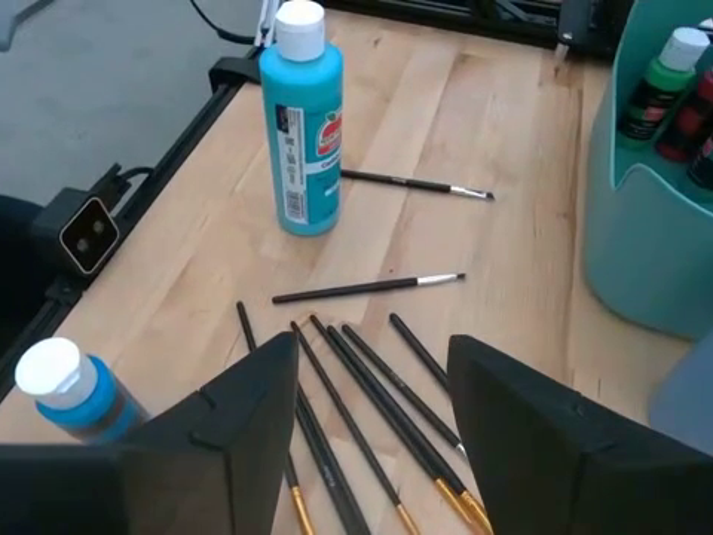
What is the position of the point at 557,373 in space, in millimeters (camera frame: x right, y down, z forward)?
(131, 69, 317)

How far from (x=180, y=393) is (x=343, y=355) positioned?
106 millimetres

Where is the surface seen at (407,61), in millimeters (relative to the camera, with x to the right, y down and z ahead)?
(55, -224, 526)

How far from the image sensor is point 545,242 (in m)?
0.383

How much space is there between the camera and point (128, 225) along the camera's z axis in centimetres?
37.1

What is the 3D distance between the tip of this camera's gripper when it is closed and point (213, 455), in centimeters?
6.1

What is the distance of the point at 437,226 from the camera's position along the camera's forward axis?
1.272ft

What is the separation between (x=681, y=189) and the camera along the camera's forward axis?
1.370 ft

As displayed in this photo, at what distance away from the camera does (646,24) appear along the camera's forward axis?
15.90 inches

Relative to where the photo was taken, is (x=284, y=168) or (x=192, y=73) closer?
(x=284, y=168)

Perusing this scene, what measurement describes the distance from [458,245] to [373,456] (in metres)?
0.175

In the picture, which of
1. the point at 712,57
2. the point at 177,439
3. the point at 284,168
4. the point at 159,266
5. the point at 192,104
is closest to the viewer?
the point at 177,439

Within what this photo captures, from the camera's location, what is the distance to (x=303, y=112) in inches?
11.14

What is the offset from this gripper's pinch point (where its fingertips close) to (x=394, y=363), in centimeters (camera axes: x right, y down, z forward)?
(1.8, 4.4, 20.7)

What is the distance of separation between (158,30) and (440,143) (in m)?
2.088

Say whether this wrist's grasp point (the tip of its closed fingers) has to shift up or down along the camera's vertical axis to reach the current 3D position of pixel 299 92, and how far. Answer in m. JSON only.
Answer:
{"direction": "up", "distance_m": 0.118}

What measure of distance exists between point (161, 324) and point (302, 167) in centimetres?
14.4

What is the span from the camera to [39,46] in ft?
6.422

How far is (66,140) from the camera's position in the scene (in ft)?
5.316

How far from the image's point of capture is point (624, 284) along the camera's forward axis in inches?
12.54

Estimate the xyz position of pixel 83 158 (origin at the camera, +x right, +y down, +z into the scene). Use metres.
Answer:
(-0.915, -0.366, 1.575)

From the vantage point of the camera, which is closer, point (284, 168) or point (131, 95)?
point (284, 168)

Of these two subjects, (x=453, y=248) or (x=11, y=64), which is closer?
(x=453, y=248)

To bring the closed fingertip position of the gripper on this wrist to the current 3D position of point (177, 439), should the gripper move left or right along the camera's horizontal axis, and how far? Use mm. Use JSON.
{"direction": "left", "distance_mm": 28}

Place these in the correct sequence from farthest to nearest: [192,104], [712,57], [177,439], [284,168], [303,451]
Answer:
[192,104], [712,57], [284,168], [303,451], [177,439]

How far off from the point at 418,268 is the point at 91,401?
232mm

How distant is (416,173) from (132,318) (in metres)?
0.258
